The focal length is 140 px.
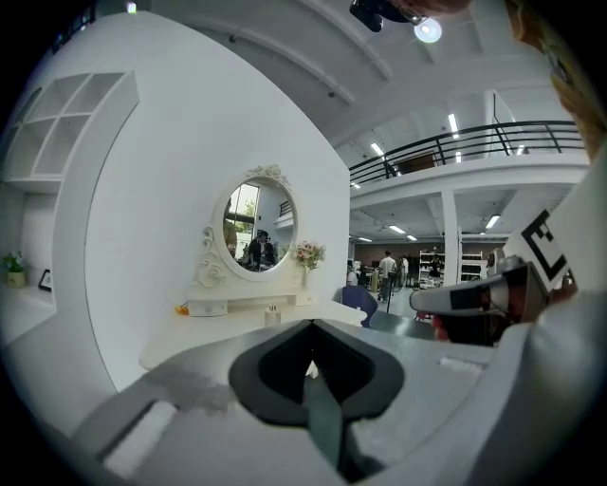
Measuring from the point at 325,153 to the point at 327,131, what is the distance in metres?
3.492

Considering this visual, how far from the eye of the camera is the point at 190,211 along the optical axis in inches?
22.25

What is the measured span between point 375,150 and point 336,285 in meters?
4.434

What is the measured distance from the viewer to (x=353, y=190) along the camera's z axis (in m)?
3.138

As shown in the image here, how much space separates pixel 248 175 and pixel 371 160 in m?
3.572

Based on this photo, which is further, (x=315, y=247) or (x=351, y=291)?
(x=351, y=291)

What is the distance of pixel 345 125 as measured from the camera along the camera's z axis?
3199 millimetres

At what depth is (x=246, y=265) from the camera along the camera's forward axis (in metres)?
0.755

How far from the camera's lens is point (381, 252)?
4930mm

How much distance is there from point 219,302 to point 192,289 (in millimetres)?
168

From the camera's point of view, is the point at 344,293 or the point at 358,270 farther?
the point at 358,270

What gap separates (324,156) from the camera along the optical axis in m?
1.152

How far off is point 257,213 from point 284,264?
34.8 centimetres

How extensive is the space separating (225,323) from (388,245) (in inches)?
226.12

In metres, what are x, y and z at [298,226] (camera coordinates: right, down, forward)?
(-0.052, -0.127, 0.936)

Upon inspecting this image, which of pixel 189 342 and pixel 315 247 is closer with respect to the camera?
pixel 189 342

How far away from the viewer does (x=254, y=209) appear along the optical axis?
79.3cm

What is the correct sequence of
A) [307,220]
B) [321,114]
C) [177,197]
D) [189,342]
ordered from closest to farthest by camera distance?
[189,342], [177,197], [307,220], [321,114]

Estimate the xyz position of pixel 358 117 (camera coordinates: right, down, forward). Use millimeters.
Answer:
(1350, -3354, 2865)

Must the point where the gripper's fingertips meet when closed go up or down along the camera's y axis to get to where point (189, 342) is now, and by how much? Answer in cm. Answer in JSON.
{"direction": "down", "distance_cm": 25.0}

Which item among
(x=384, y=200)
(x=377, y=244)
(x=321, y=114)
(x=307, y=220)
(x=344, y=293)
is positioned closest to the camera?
(x=307, y=220)

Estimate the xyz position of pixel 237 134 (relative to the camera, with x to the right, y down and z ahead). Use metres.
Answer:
(-0.410, -0.667, 0.680)

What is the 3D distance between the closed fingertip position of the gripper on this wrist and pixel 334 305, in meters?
0.840

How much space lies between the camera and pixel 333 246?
1175 millimetres

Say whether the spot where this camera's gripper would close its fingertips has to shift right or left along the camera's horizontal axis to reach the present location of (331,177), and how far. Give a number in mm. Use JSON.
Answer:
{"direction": "right", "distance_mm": 218}

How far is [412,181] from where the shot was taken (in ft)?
6.995

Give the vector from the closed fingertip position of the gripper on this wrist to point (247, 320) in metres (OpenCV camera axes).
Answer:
(-0.268, 0.276, 0.451)
